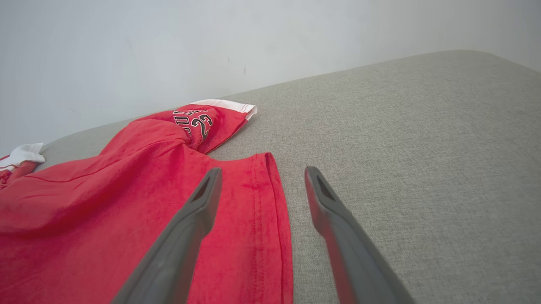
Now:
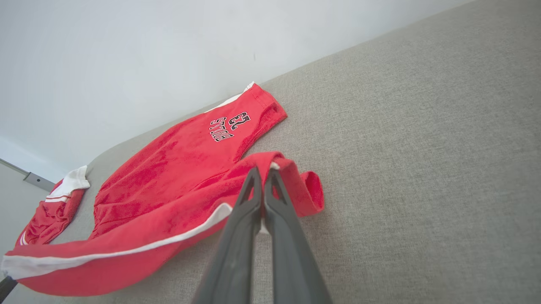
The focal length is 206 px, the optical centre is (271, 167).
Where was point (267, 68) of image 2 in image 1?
[254, 82]
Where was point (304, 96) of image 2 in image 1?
[294, 96]
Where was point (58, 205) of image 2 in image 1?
[3, 174]
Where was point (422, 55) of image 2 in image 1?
[388, 76]
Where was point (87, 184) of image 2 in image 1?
[42, 158]
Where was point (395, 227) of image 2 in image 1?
[374, 180]
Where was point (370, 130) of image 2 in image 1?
[350, 118]
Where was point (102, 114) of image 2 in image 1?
[71, 98]
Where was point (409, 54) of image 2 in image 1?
[378, 75]
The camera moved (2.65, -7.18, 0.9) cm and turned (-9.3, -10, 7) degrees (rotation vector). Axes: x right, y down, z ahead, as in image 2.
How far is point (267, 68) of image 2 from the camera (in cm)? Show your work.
Match in image 1: (254, 82)
Lens distortion: small
With the camera's turn undone = (254, 82) rotated by (9.3, 10, -7) degrees = (277, 41)
Parallax in y = 41 - 68 = -27 px
Pixels from centre = 41 - 167 = -126 px
Depth = (focal length · move down - pixels from centre · move ahead) / parallax = (206 · (-7.18) - (-126) · 0.9) / (-27) = (-1479.08 - (-113.4)) / (-27) = -1365.68 / (-27) = 50.6 cm
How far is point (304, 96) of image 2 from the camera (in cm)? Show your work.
Match in image 1: (294, 96)
Lens distortion: small
With the camera's turn undone = (294, 96) rotated by (9.3, 10, -7) degrees = (323, 48)
Parallax in y = 48 - 96 = -48 px
Pixels from centre = 48 - 167 = -119 px
Depth = (focal length · move down - pixels from centre · move ahead) / parallax = (206 · (-7.18) - (-119) · 0.9) / (-48) = (-1479.08 - (-107.1)) / (-48) = -1371.98 / (-48) = 28.6 cm
